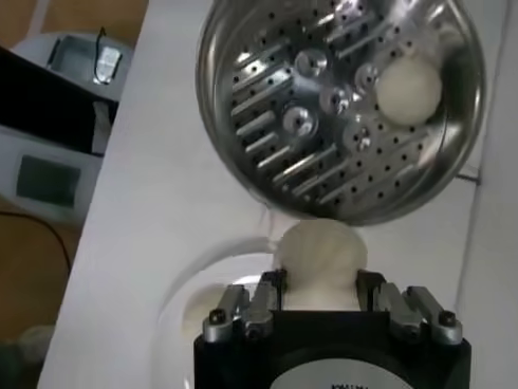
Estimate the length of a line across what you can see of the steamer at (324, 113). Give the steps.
Physical size ≈ 28.3 cm
Edges: (201, 113), (484, 113)
Size in the image = 484 − 201 = 283 px
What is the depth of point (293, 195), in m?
0.405
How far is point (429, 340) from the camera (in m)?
0.144
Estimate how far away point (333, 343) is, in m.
0.139
